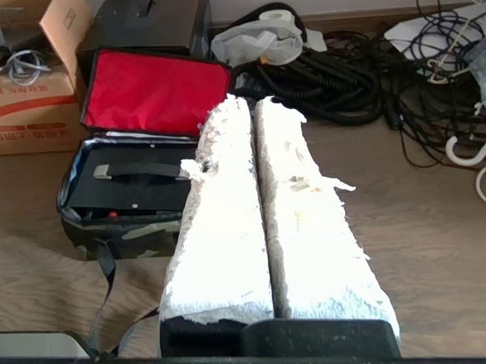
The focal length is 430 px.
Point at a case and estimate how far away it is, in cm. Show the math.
Position in the image: (154, 92)
Edge pixels: (114, 255), (166, 55)
Size in the image = √((166 − 114)² + (255 − 55)²) = 207 px
Physical size ≈ 41.5 cm
Depth = focal length × physical size ÷ size in the image = 430 × 41.5 ÷ 207 = 86.2 cm
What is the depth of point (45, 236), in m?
0.909
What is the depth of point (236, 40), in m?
1.119
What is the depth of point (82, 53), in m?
0.943
